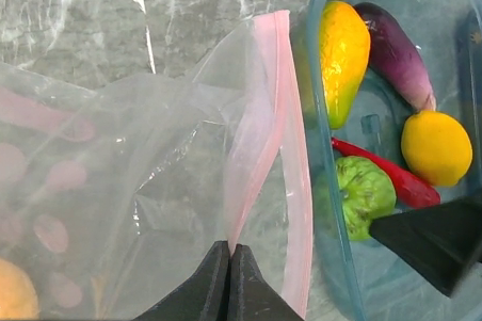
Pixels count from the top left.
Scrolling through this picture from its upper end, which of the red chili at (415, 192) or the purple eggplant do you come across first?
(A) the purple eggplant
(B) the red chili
A
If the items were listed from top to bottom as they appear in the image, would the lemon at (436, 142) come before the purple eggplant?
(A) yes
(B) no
B
